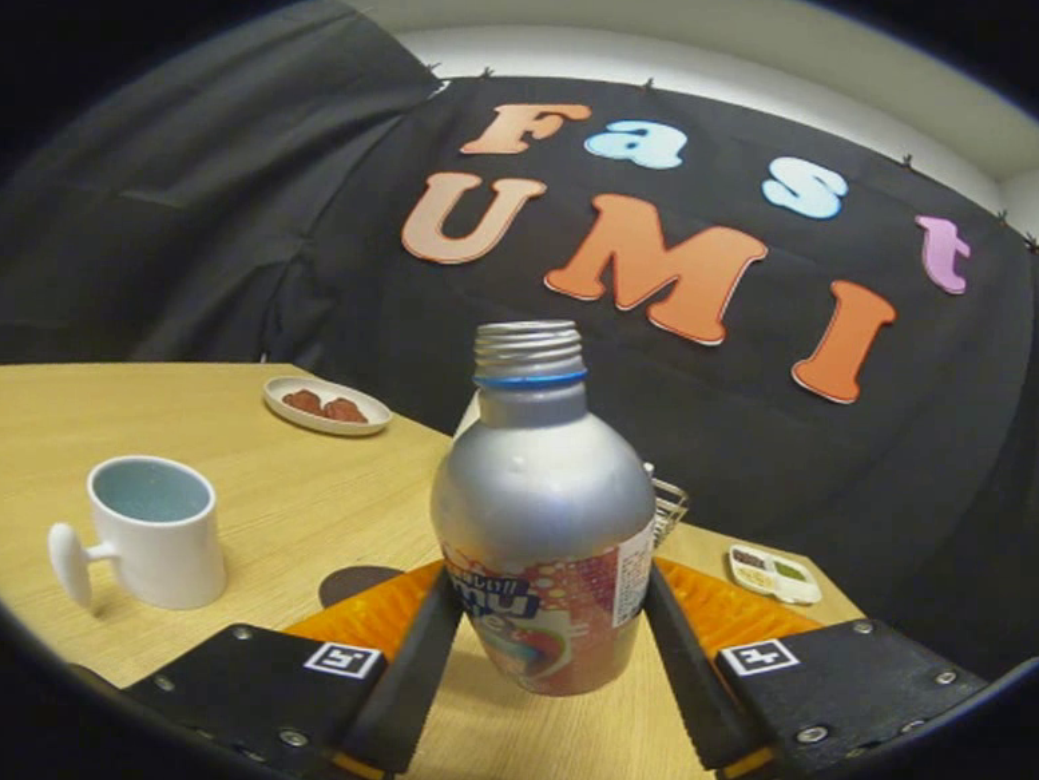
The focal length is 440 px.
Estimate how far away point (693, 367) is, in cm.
79.4
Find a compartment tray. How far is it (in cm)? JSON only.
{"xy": [773, 574], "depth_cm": 58.2}
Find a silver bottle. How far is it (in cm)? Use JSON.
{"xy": [543, 515], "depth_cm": 10.1}
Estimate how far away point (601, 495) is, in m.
0.105
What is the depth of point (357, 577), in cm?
30.8
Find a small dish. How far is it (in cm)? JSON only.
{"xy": [326, 406], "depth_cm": 63.5}
